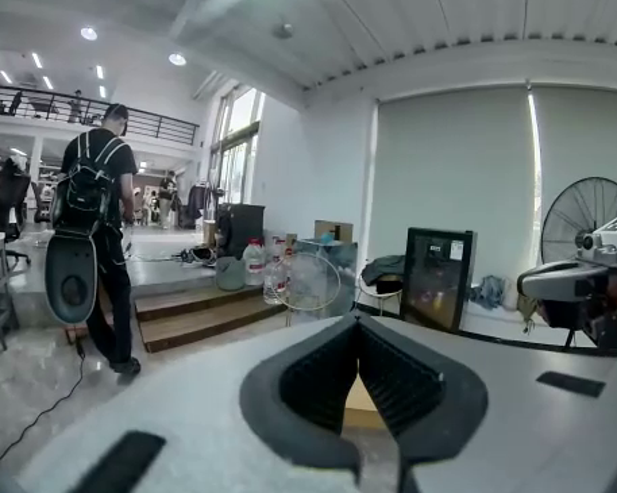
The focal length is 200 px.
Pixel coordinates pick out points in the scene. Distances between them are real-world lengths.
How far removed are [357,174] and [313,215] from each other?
32.52 inches

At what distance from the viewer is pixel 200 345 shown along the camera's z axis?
1634 millimetres

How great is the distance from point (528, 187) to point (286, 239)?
2858mm

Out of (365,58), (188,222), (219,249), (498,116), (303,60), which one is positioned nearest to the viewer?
(498,116)

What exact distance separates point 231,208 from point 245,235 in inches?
16.44

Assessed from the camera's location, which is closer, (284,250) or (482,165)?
(482,165)

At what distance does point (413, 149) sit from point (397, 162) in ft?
0.79

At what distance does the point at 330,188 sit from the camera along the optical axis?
2.51 metres

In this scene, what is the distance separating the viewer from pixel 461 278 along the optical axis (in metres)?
0.92

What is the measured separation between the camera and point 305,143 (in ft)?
9.10

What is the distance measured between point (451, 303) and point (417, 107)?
2.13m

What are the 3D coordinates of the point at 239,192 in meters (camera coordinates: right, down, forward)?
(-1.657, -1.236, 4.741)

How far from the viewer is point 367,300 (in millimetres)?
2241

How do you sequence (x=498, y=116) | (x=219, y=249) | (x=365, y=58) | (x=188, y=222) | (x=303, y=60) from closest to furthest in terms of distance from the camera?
(x=498, y=116) < (x=365, y=58) < (x=303, y=60) < (x=219, y=249) < (x=188, y=222)

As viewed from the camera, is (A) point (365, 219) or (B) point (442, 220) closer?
(B) point (442, 220)

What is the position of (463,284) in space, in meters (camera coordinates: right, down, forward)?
(0.831, 0.237, 0.912)

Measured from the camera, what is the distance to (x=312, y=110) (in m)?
2.65

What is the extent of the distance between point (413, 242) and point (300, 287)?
1359mm

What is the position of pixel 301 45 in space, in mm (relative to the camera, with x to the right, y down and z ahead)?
(-199, -2167, 1624)

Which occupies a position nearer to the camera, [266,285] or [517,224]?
[517,224]

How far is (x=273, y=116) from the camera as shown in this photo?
10.984 feet

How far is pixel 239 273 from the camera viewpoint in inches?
93.60

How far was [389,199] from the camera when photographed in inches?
84.15
